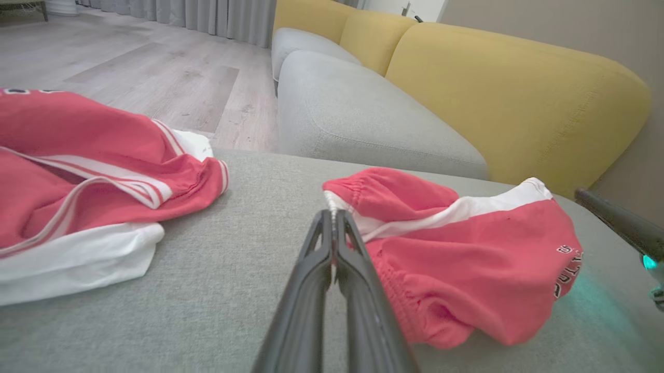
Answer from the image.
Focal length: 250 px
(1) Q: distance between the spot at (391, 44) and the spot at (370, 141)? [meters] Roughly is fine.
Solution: 1.2 m
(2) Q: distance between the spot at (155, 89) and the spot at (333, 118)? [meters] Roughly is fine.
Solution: 1.2 m
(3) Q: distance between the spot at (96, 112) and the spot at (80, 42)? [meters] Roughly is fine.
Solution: 2.2 m
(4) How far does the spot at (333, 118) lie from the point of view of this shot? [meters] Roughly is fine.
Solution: 0.6 m
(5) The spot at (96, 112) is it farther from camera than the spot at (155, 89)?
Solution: No
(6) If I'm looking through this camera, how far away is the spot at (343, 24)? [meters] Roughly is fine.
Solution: 2.4 m
